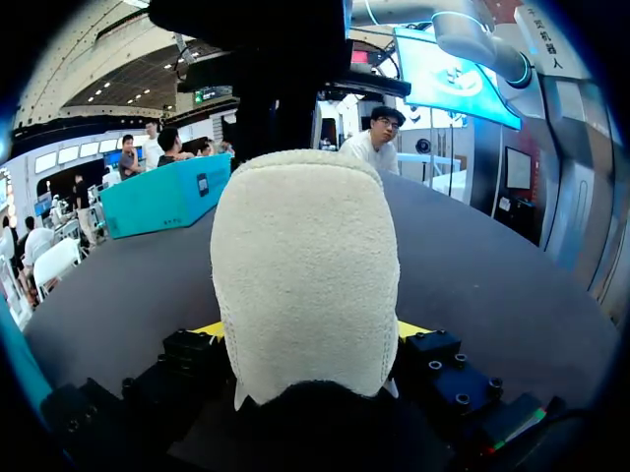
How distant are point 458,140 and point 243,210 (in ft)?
11.28

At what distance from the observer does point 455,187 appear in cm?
156.0

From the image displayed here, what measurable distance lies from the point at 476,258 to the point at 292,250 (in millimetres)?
264

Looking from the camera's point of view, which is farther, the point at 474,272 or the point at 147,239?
the point at 147,239

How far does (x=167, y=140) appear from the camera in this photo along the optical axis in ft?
4.17

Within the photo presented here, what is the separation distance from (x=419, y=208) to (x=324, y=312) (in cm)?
40.8

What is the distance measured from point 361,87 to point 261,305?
0.11 m

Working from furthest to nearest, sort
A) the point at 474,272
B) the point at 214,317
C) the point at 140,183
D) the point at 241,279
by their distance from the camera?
the point at 140,183 > the point at 474,272 > the point at 214,317 > the point at 241,279

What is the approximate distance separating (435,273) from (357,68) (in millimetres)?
200

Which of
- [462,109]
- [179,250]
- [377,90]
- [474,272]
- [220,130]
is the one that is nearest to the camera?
[377,90]

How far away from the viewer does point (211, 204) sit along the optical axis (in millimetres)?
494

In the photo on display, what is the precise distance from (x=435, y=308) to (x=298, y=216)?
15.6 centimetres

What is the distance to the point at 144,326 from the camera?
138 millimetres

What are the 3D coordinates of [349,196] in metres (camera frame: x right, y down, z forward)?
(0.011, -0.013, 0.060)

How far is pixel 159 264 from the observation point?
0.25 metres

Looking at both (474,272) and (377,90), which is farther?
(474,272)

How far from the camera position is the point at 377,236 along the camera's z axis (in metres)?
0.06

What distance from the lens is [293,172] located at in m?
0.06

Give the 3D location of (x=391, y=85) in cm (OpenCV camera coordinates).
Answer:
(4.0, -8.0, 7.9)

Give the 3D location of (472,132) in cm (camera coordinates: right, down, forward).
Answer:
(138.8, -94.4, 121.8)

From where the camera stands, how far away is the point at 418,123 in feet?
10.84

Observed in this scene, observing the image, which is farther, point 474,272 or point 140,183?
point 140,183

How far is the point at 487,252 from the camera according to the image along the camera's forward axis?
21.5 centimetres
